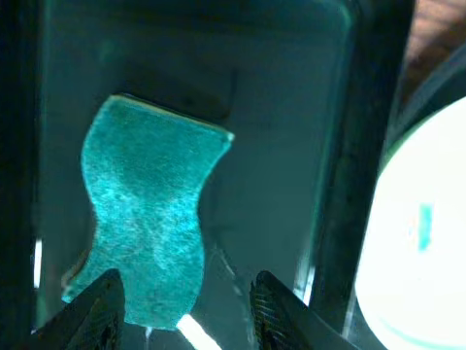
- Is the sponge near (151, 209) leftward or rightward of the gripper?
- left
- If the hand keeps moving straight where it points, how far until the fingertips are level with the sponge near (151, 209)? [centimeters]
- 7.1 cm
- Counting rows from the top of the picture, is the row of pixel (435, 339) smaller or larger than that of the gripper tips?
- larger
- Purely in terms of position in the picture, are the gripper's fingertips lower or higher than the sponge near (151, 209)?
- lower
